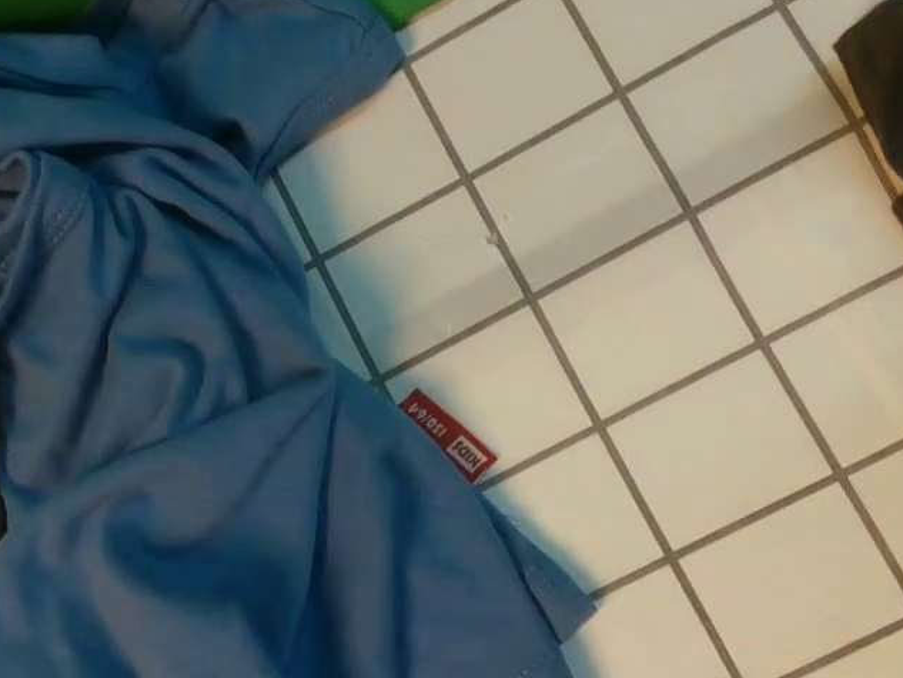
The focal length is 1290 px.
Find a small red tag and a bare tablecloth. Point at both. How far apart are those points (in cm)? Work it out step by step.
Small red tag: at (448, 437), depth: about 35.2 cm
Bare tablecloth: at (715, 440), depth: about 33.8 cm
Gap in the image plane: about 6.9 cm
Depth gap = 35.2 - 33.8 = 1.4 cm
Straight-line distance = sqrt(gap in the image plane^2 + depth gap^2) = sqrt(6.9^2 + 1.4^2) = 7.0 cm
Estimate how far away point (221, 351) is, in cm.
33.3
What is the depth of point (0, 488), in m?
0.33
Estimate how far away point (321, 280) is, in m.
0.37
